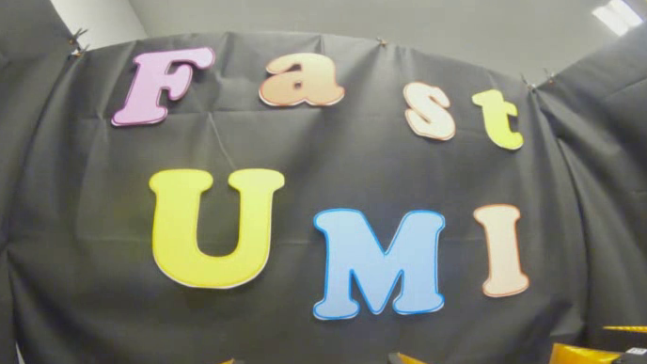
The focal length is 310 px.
> Tell me how far into the scene point [228, 277] sits, measured from the camera. Measure in centimetres.
approximately 64.3 cm
> What's the range from the camera to point [313, 232] in centimetres?
approximately 71.4 cm
> Could you figure out which of point [266, 67] and point [444, 222] is farther away?
point [266, 67]
> Where along the depth axis is point [522, 88], counting from the camera in centimetres?
approximately 109.3 cm
